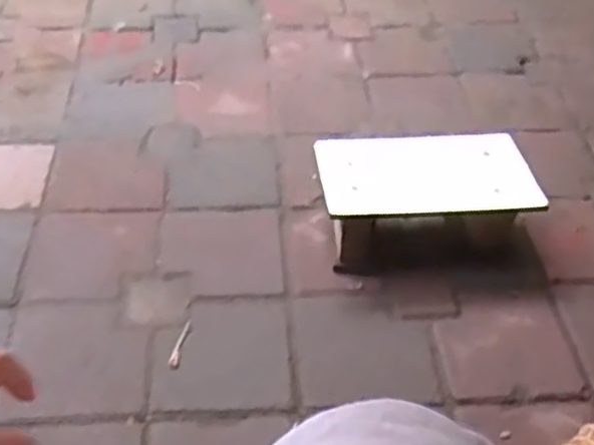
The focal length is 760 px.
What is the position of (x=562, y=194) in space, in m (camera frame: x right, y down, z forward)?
(0.489, -0.051, 1.412)

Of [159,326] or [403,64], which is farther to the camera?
[403,64]

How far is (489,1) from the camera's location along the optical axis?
1.954m

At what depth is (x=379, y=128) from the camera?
1.569m

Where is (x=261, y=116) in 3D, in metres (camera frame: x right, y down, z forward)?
(-0.072, -0.215, 1.547)

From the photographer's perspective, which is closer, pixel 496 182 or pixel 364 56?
pixel 496 182

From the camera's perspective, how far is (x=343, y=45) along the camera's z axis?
1.784 metres

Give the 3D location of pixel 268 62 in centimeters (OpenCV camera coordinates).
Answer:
(-6.4, -35.8, 170.8)

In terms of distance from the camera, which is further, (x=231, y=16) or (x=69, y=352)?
(x=231, y=16)

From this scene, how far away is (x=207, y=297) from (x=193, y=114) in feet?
1.621

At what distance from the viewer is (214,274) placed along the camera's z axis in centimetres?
120.1

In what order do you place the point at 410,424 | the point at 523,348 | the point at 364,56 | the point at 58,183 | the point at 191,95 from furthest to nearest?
the point at 364,56
the point at 191,95
the point at 58,183
the point at 523,348
the point at 410,424

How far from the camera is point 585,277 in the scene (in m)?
1.272

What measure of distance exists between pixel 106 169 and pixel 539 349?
796mm

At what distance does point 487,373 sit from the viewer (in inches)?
42.39

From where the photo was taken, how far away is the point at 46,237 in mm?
1239

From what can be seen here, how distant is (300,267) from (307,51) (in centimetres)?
72.1

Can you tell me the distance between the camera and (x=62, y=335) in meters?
1.104

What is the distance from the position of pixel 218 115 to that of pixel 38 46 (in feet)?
1.579

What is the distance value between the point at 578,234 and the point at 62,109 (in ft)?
3.319

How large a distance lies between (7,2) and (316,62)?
2.497 ft

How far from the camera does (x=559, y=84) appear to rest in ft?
5.485

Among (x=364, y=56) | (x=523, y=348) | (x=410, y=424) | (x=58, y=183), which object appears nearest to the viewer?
(x=410, y=424)
